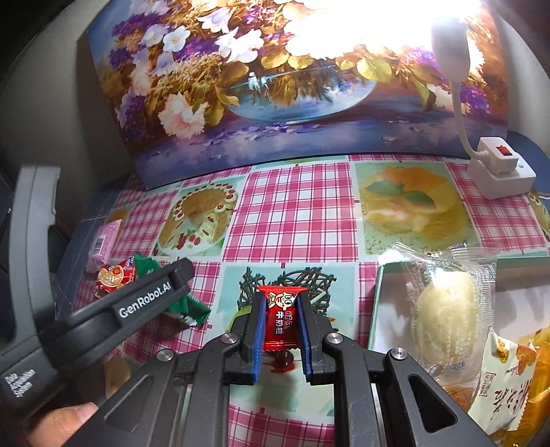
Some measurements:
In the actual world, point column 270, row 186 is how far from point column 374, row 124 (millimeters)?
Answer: ~140 mm
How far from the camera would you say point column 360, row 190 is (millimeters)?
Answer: ~194 mm
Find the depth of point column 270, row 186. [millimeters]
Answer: ~233 mm
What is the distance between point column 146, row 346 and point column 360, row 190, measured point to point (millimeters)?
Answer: ~277 mm
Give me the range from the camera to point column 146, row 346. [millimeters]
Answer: ~173 mm
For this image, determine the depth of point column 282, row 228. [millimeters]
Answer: ~198 mm
